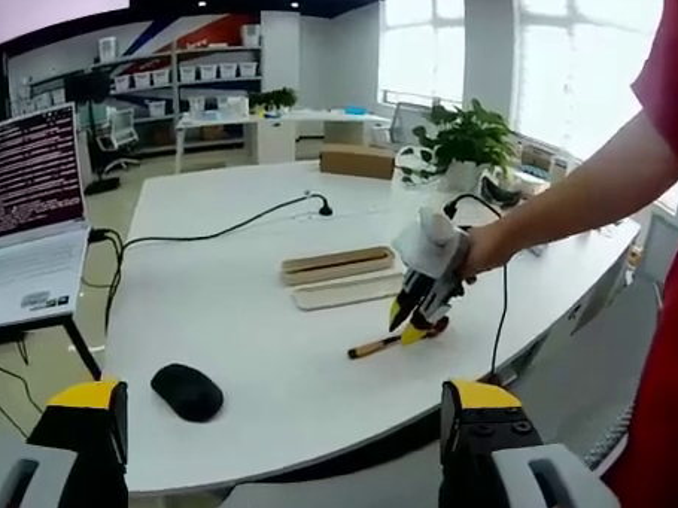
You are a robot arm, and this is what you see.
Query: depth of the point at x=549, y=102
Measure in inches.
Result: 81.4 in
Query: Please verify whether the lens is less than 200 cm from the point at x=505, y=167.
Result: Yes
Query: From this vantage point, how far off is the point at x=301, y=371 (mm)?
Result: 415 mm
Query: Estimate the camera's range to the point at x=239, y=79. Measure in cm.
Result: 412.1 cm
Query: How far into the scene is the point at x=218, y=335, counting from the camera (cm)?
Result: 45.1 cm
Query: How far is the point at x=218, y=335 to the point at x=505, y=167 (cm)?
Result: 117.7 cm
